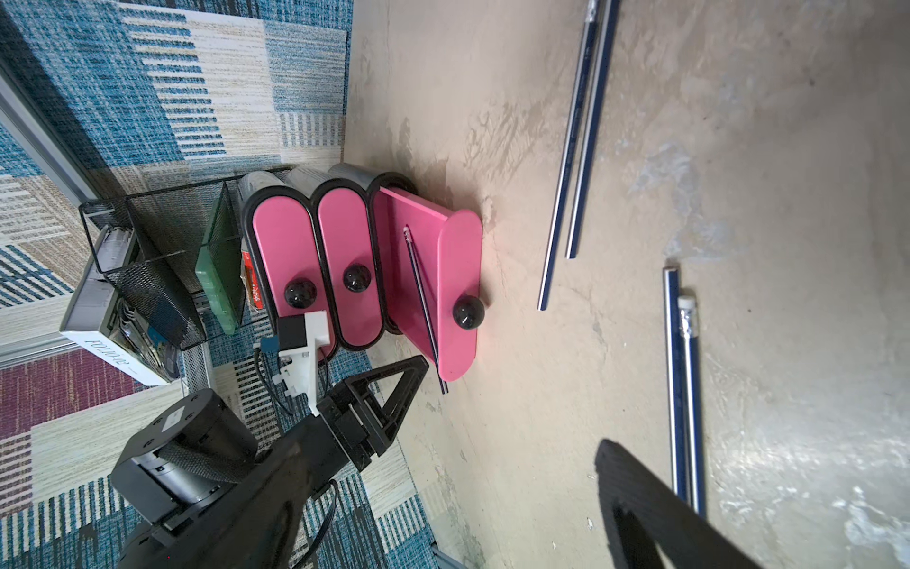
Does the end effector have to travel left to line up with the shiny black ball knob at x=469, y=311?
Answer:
nope
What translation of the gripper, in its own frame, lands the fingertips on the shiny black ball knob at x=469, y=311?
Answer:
right: 0.7in / down: 2.7in / forward: 7.7in
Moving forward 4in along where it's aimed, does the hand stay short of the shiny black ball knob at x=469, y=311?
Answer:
yep
